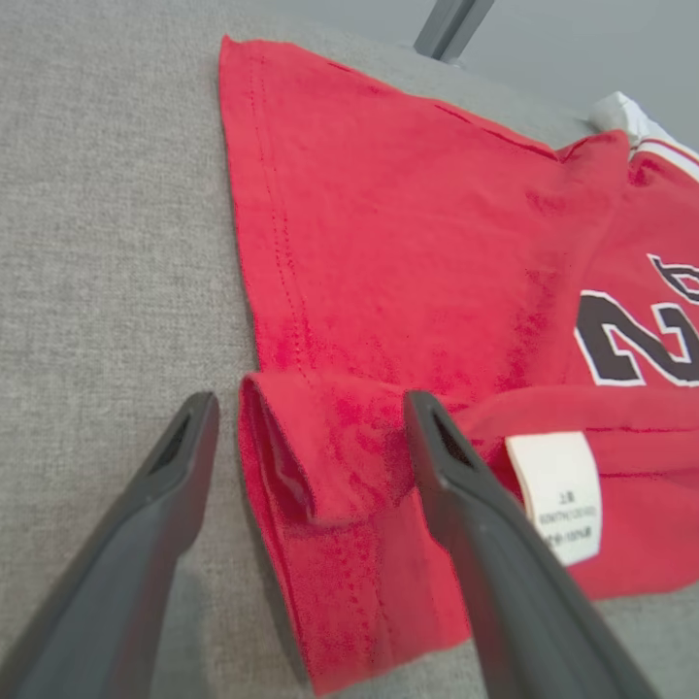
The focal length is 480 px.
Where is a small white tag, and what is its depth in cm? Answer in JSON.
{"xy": [553, 462], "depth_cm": 11.6}
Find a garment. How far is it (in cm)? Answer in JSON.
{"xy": [576, 284], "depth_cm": 18.1}
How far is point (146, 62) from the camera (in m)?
0.179
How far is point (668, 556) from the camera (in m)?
0.139
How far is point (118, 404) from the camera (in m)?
0.114
